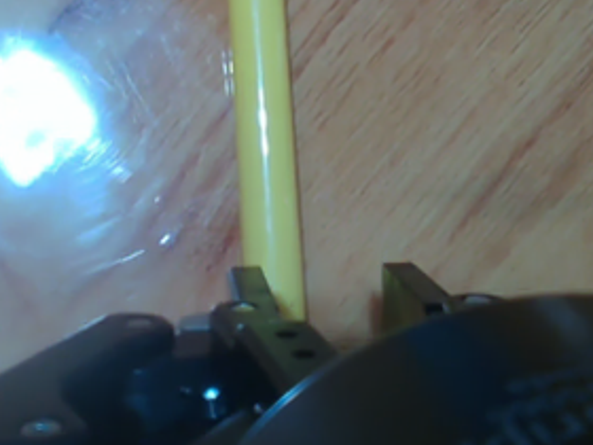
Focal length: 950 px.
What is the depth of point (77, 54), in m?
0.333
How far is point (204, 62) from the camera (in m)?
0.333
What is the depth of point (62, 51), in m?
0.333
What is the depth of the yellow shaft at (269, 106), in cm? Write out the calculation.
Actual size ~ 1.8 cm
Edges: (235, 108), (290, 105)
Size in pixels = sqrt((290 - 235)**2 + (108 - 105)**2) = 55 px
Distance from the camera = focal length * actual size / size in pixels = 950 * 1.8 / 55 = 31.1 cm
